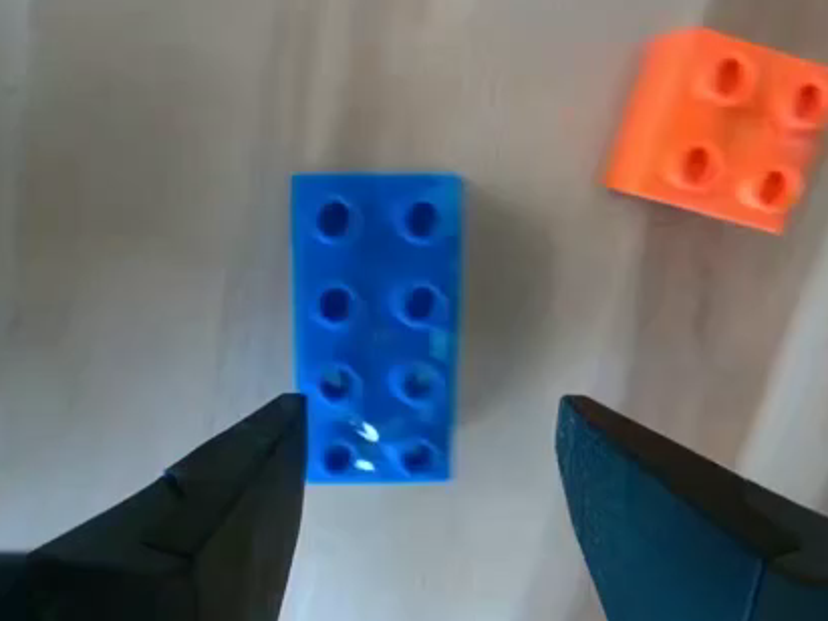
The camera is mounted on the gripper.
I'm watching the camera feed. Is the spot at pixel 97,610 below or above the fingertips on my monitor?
below
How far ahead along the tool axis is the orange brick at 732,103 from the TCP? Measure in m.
roughly 0.028 metres
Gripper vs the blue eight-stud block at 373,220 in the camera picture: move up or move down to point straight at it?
up
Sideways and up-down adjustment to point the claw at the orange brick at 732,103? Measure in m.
right: 0.053 metres, up: 0.051 metres
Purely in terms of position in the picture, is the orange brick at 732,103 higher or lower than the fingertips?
higher
